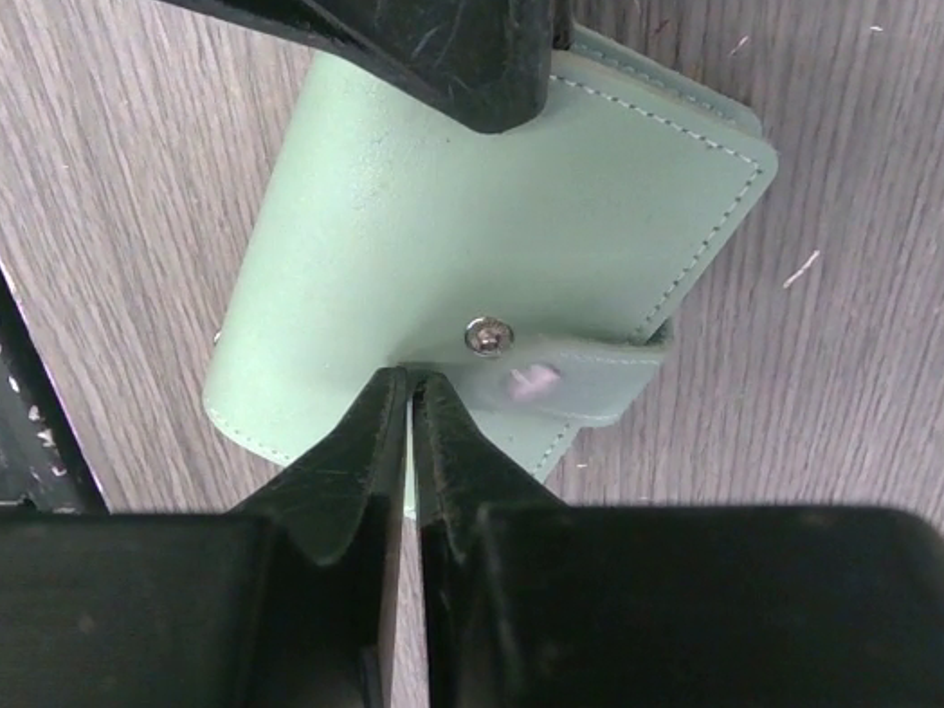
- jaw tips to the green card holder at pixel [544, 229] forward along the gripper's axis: 0.009 m
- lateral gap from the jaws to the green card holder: 0.024 m to the right
